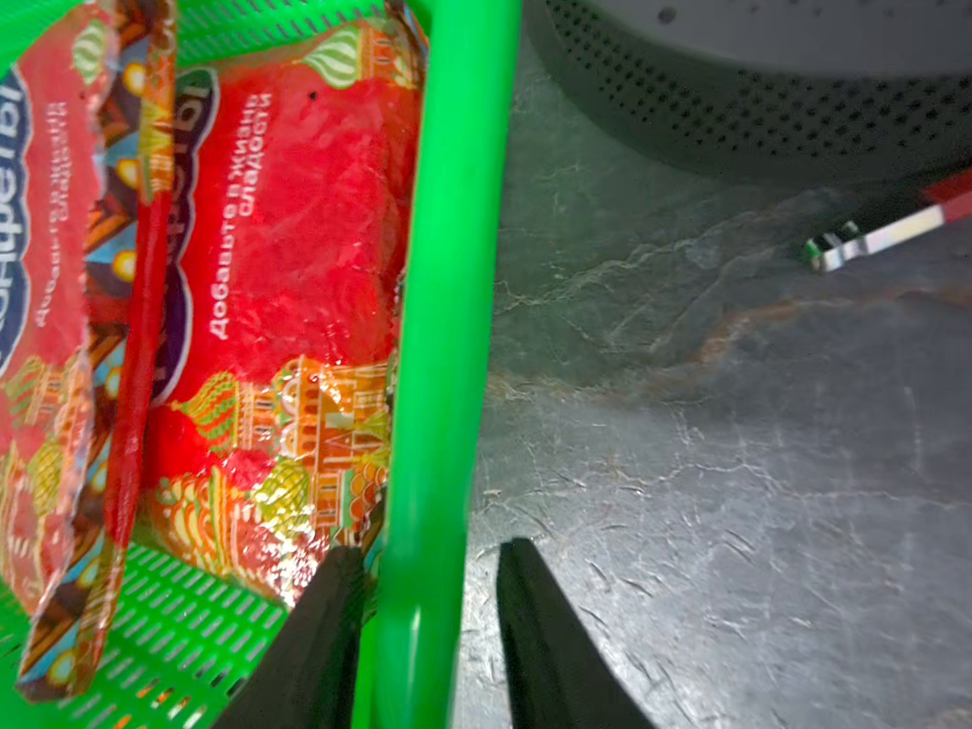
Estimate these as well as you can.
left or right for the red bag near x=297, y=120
left
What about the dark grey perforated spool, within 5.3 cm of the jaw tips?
no
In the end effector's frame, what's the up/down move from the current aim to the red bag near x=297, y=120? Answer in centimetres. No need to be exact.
up 8 cm
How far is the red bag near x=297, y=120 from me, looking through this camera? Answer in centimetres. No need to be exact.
15 cm
